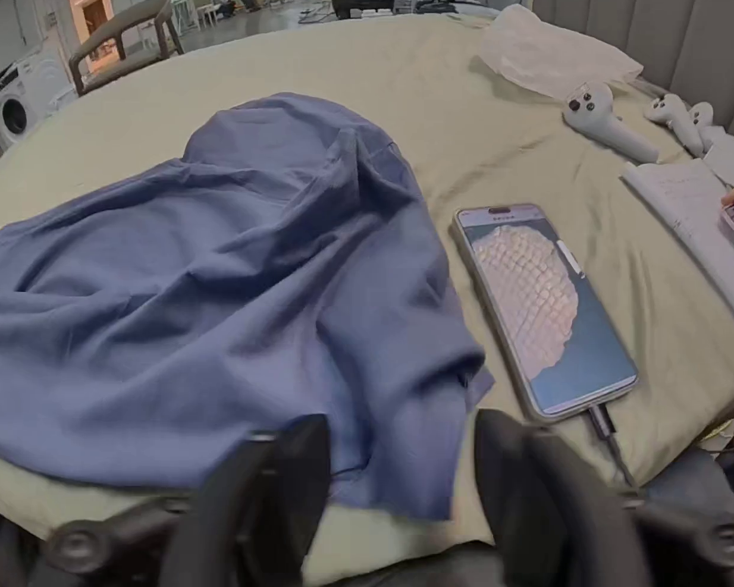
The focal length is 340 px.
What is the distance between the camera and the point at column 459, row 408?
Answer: 13.8 cm.
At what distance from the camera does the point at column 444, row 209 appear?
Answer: 24.2 cm.
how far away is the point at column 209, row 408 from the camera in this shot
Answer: 13.8 cm.
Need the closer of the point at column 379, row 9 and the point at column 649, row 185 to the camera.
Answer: The point at column 649, row 185.
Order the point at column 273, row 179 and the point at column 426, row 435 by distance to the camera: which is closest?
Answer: The point at column 426, row 435.
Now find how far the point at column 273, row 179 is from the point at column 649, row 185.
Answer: 34.8 cm.
